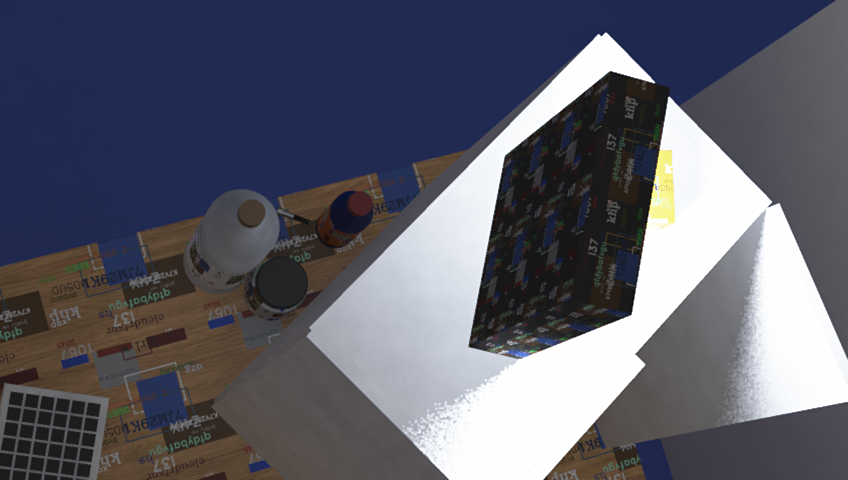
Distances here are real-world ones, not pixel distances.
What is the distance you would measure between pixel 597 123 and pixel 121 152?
163.0 centimetres

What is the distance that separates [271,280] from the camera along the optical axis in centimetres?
210.4

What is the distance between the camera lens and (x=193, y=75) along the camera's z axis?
9.387ft

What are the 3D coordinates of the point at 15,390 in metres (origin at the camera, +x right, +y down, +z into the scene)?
(-0.507, 0.187, 2.081)

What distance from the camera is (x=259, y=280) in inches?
82.69

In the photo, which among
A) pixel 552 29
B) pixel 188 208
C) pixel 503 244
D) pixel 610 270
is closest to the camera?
pixel 610 270

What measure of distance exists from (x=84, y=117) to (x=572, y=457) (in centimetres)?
106.3

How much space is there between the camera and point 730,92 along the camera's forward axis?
2395 mm

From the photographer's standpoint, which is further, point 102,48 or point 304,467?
point 102,48

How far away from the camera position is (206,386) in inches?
84.83

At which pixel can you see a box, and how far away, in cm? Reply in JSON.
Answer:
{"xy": [571, 220], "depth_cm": 131.2}

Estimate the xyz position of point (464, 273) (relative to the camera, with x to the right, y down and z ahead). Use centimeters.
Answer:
(3.7, 3.1, 154.9)

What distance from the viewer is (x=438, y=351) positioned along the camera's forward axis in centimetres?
152.8

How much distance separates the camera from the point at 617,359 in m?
1.570

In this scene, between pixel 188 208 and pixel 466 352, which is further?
pixel 188 208

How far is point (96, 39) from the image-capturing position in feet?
9.289

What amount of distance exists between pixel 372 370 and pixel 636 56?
5.530 feet

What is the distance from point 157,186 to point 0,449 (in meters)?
0.826
